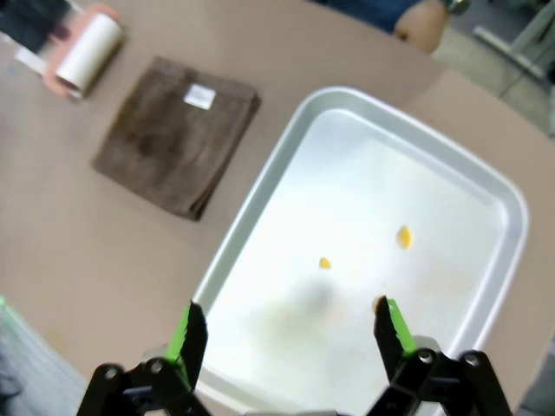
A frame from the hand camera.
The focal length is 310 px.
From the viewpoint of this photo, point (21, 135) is 36.9cm away.
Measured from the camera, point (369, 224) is 32.3cm away.
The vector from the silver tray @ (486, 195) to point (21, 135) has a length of 65.5cm.
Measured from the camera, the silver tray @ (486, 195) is 31.8cm away.
